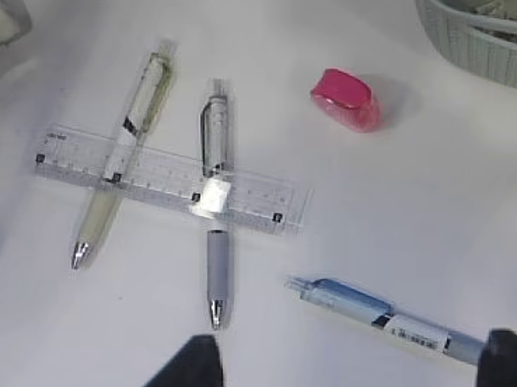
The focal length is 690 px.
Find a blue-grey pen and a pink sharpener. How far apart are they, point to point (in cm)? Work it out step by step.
Blue-grey pen: at (328, 293), depth: about 37.8 cm
Pink sharpener: at (341, 94), depth: about 37.7 cm
Difference in the image plane: about 11.0 cm
Depth difference = 37.8 - 37.7 = 0.1 cm
Total distance = sqrt(difference in the image plane^2 + depth difference^2) = sqrt(11.0^2 + 0.1^2) = 11.0 cm
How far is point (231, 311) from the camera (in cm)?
39.1
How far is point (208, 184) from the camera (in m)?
0.404
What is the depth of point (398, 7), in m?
0.423
